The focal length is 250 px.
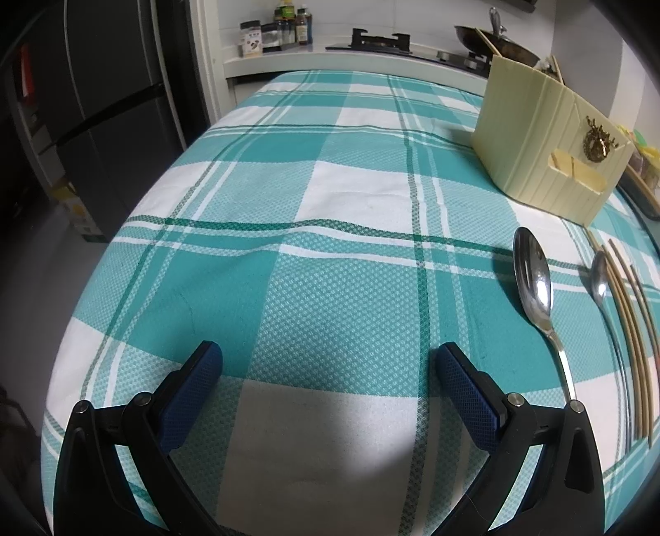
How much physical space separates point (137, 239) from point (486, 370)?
240 millimetres

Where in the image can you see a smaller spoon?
(599, 276)

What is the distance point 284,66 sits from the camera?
45.4 cm

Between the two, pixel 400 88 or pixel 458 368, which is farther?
pixel 400 88

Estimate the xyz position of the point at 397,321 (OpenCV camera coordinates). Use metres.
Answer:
(0.034, 0.024, 0.119)

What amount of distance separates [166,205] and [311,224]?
12.6 cm

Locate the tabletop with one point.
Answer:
[355, 198]

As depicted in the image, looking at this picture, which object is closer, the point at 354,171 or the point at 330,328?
the point at 330,328

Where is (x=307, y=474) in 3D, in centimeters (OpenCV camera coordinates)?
(-0.8, 8.1, 7.9)

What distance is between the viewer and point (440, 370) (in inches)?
3.94

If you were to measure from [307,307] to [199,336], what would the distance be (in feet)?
0.187

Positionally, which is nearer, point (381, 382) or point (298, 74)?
point (381, 382)

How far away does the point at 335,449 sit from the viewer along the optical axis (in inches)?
3.35

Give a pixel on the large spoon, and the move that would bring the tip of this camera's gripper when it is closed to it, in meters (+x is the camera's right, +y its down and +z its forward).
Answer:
[534,285], offset (0.119, -0.028, -0.020)

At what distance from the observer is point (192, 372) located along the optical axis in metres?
0.080

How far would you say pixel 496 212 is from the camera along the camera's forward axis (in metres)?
0.171

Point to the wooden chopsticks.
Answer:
(628, 327)

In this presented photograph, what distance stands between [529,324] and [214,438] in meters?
0.176

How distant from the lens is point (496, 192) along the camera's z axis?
18.9cm

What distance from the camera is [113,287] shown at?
128mm

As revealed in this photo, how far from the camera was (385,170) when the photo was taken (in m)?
0.196
